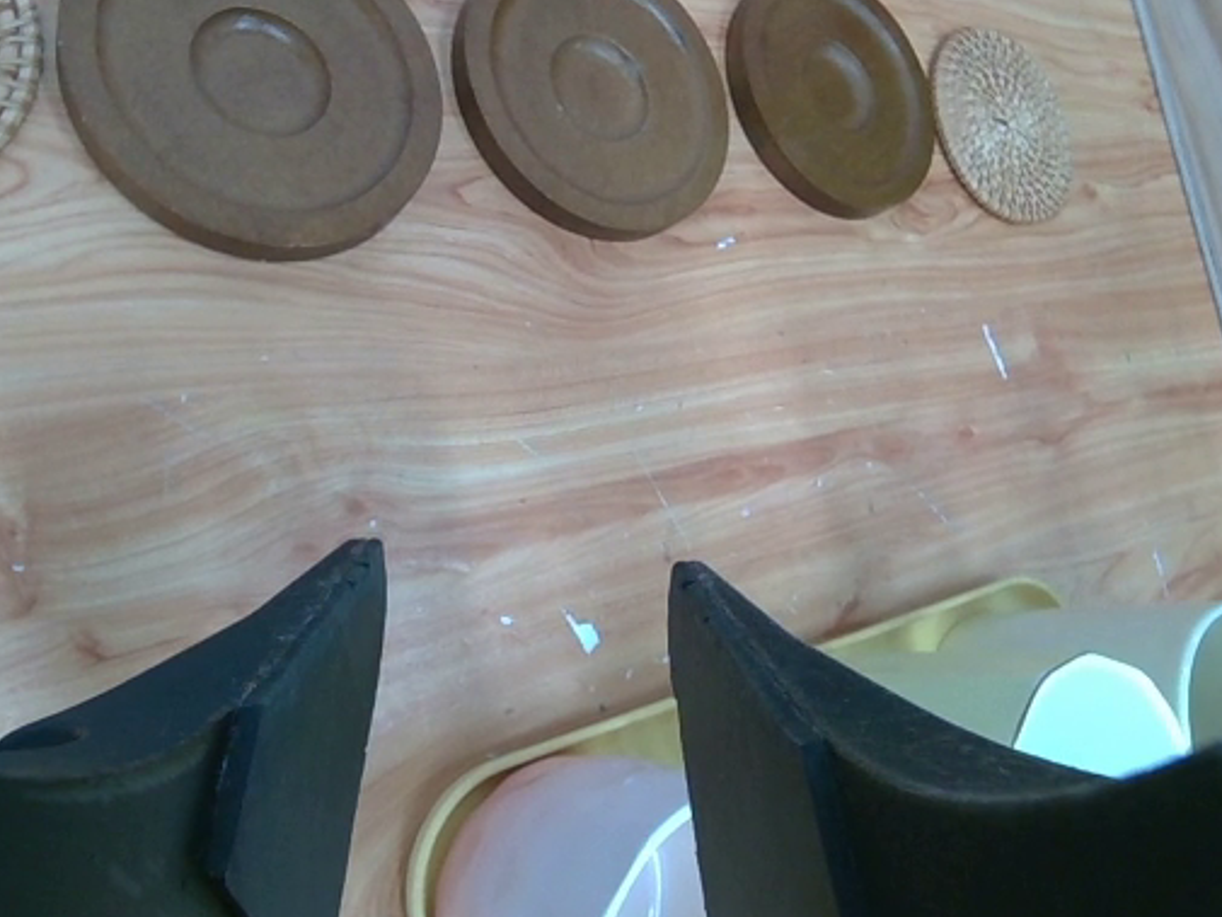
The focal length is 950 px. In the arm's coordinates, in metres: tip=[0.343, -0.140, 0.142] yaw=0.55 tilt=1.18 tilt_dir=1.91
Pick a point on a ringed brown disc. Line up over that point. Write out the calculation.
Ringed brown disc: at (828, 81)
Going straight down, the gripper lands at: (312, 622)
Gap right in the picture ≈ 0.195 m
Gap up in the picture ≈ 0.236 m
Picture right, in the arm's axes = (cos(yaw), sin(yaw)) = (cos(0.55), sin(0.55)) = (0.853, 0.523)
Picture up, in the arm's axes = (-sin(yaw), cos(yaw)) = (-0.523, 0.853)
Move = gap right × picture right + gap up × picture up = 0.195 × (0.853, 0.523) + 0.236 × (-0.523, 0.853) = (0.043, 0.303) m
Target = tip + move = (0.343, -0.140) + (0.043, 0.303) = (0.386, 0.163) m
Distance to move = √(0.043² + 0.303²) = 0.306 m
Lined up before the move (within 0.02 m)? 0.306 ≥ 0.02, so no
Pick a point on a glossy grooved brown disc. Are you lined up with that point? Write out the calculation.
Glossy grooved brown disc: at (248, 71)
Going straight down, the gripper lands at: (312, 622)
Gap right in the picture ≈ -0.036 m
Gap up in the picture ≈ 0.155 m
Picture right, in the arm's axes = (cos(yaw), sin(yaw)) = (cos(0.55), sin(0.55)) = (0.853, 0.523)
Picture up, in the arm's axes = (-sin(yaw), cos(yaw)) = (-0.523, 0.853)
Move = gap right × picture right + gap up × picture up = -0.036 × (0.853, 0.523) + 0.155 × (-0.523, 0.853) = (-0.112, 0.113) m
Target = tip + move = (0.343, -0.140) + (-0.112, 0.113) = (0.231, -0.027) m
Distance to move = √((-0.112)² + 0.113²) = 0.159 m
Lined up (within 0.02 m)? 0.159 ≥ 0.02, so no
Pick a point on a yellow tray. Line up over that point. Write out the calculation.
Yellow tray: at (644, 734)
Going straight down, the gripper lands at: (312, 622)
Gap right in the picture ≈ 0.108 m
Gap up in the picture ≈ -0.028 m
Picture right, in the arm's axes = (cos(yaw), sin(yaw)) = (cos(0.55), sin(0.55)) = (0.853, 0.523)
Picture up, in the arm's axes = (-sin(yaw), cos(yaw)) = (-0.523, 0.853)
Move = gap right × picture right + gap up × picture up = 0.108 × (0.853, 0.523) + (-0.028) × (-0.523, 0.853) = (0.107, 0.033) m
Target = tip + move = (0.343, -0.140) + (0.107, 0.033) = (0.450, -0.107) m
Distance to move = √(0.107² + 0.033²) = 0.112 m
Lined up before the move (within 0.02 m)? 0.112 ≥ 0.02, so no
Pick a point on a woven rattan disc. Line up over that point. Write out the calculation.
Woven rattan disc: at (993, 95)
Going straight down, the gripper lands at: (312, 622)
Gap right in the picture ≈ 0.302 m
Gap up in the picture ≈ 0.267 m
Picture right, in the arm's axes = (cos(yaw), sin(yaw)) = (cos(0.55), sin(0.55)) = (0.853, 0.523)
Picture up, in the arm's axes = (-sin(yaw), cos(yaw)) = (-0.523, 0.853)
Move = gap right × picture right + gap up × picture up = 0.302 × (0.853, 0.523) + 0.267 × (-0.523, 0.853) = (0.118, 0.386) m
Target = tip + move = (0.343, -0.140) + (0.118, 0.386) = (0.461, 0.246) m
Distance to move = √(0.118² + 0.386²) = 0.404 m
Lined up before the move (within 0.02 m)? 0.404 ≥ 0.02, so no
